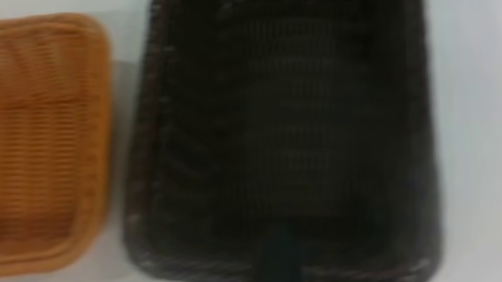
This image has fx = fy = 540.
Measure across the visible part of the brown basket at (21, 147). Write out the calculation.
Real size ≈ 20.1 cm
Opposite edges: (26, 18), (26, 273)
Size in the image = 273 - 18 = 255 px
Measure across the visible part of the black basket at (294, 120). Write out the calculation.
Real size ≈ 19.6 cm
Opposite edges: (137, 110), (431, 110)
Size in the image = 431 - 137 = 294 px
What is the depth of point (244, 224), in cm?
41.6
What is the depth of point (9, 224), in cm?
46.8
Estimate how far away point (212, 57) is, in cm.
47.8
